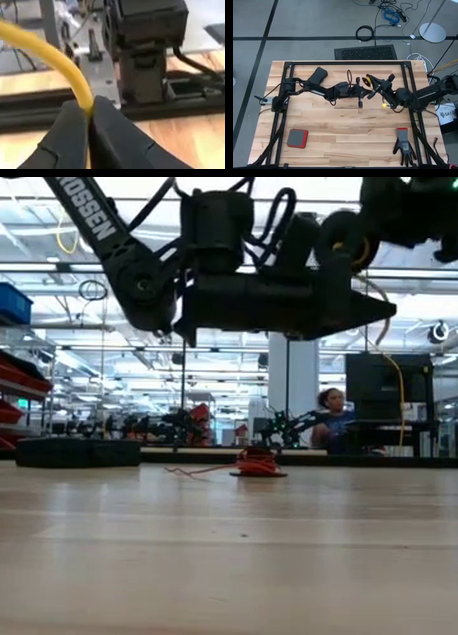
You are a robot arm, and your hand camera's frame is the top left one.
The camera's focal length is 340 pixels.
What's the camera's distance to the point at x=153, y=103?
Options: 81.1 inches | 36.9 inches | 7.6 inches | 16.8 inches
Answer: 16.8 inches
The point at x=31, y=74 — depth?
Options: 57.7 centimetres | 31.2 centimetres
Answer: 57.7 centimetres
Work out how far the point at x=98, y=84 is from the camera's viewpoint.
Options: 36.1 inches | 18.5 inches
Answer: 18.5 inches
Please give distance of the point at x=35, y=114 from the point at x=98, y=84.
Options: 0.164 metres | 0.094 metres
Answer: 0.094 metres
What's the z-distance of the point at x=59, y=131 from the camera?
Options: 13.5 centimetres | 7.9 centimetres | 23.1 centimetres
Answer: 7.9 centimetres
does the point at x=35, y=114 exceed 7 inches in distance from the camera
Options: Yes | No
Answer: Yes
